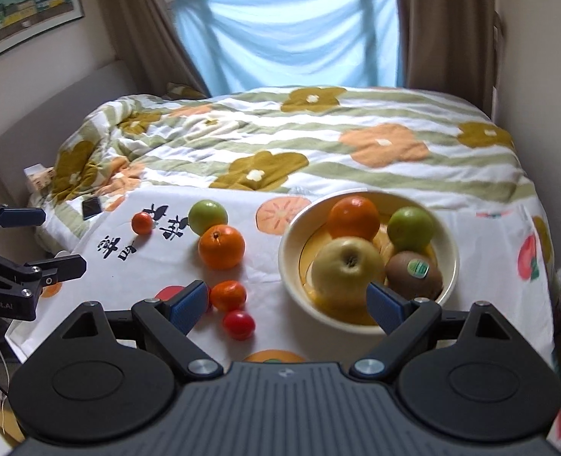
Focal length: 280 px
1. Would the dark phone at pixel (91, 208) be farther from the viewpoint than the kiwi at pixel (414, 275)? True or false?
true
2. please estimate depth for the green apple at pixel (410, 224)
[cm]
28.9 cm
3. Tell me the distance from the viewpoint to the blue sheet at pixel (293, 36). [cm]
132.7 cm
4. how far past the cream bowl at pixel (293, 264) is the point at (495, 120), depth-wise
[cm]
71.5 cm
